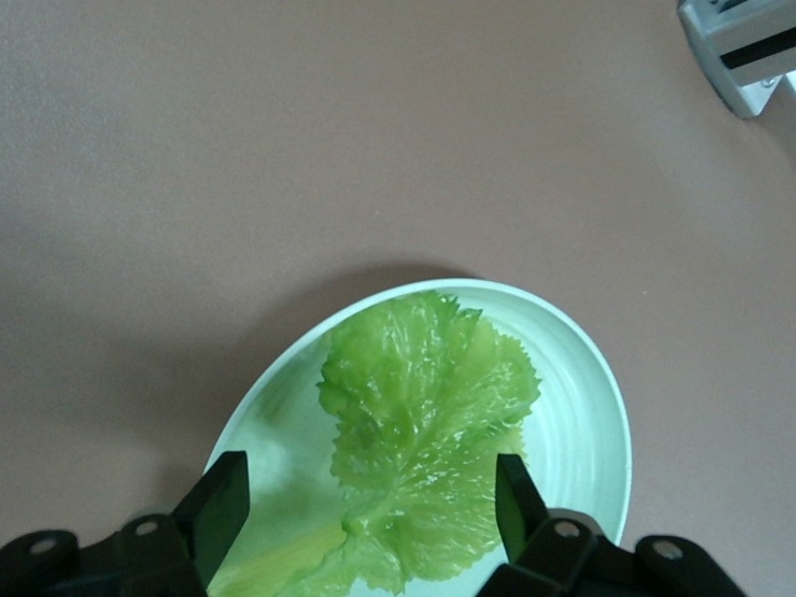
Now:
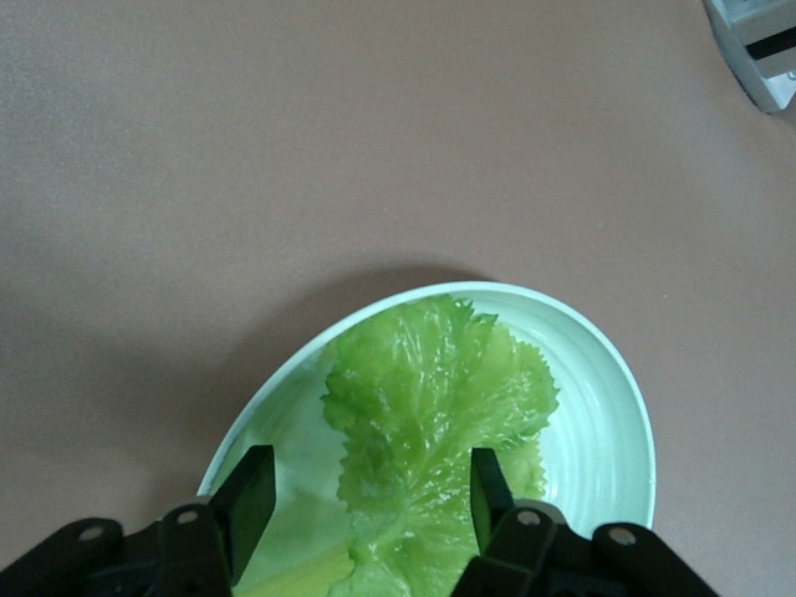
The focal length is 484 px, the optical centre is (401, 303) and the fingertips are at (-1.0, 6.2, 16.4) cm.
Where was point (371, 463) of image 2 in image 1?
[361, 443]
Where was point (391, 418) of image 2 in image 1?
[382, 405]
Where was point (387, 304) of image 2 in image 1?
[378, 299]
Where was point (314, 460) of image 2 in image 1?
[309, 441]
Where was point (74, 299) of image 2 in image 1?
[92, 294]
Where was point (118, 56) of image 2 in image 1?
[133, 74]
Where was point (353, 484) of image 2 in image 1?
[345, 461]
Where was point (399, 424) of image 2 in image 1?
[390, 411]
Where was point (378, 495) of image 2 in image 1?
[368, 472]
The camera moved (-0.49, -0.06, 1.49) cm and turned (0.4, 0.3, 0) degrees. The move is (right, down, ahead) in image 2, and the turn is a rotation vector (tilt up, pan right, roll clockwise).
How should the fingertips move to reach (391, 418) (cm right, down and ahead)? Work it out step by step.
In image 1: (382, 405)
Lens distortion: small, but the point shifts too little to triangulate reliably
Depth by eye ≈ 17.3 cm
Right of the camera = (x − centre x) × depth / focal length = (391 − 401) × 17.3 / 484 = -0.4 cm
Down from the camera = (y − centre y) × depth / focal length = (418 − 303) × 17.3 / 484 = 4.1 cm
Offset = (right, down, depth) − fingertips = (-0.4, 4.1, 17.3) − (-1.0, 6.2, 16.4) = (0.6, -2.1, 0.9) cm
Would the fingertips close on that exact spot? no
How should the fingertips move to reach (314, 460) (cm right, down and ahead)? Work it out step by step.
In image 1: (309, 441)
Lens distortion: small, but the point shifts too little to triangulate reliably
Depth by eye ≈ 17.4 cm
Right of the camera = (x − centre x) × depth / focal length = (314 − 401) × 17.4 / 484 = -3.1 cm
Down from the camera = (y − centre y) × depth / focal length = (460 − 303) × 17.4 / 484 = 5.6 cm
Offset = (right, down, depth) − fingertips = (-3.1, 5.6, 17.4) − (-1.0, 6.2, 16.4) = (-2.1, -0.6, 1.0) cm
Would the fingertips close on that exact spot? maybe
